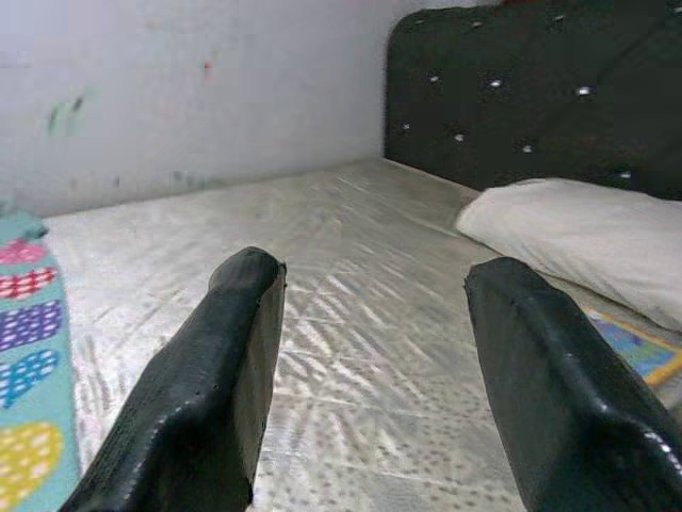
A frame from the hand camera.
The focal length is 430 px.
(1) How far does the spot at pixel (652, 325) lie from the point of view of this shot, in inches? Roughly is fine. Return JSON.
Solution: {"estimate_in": 31}
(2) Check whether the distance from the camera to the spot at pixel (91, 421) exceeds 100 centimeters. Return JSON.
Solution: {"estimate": false}
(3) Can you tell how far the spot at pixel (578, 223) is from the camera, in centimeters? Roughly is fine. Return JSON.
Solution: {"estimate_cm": 91}
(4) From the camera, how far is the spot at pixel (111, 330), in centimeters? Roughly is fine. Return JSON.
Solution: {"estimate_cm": 80}
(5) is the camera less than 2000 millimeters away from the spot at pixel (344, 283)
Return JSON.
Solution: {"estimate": true}
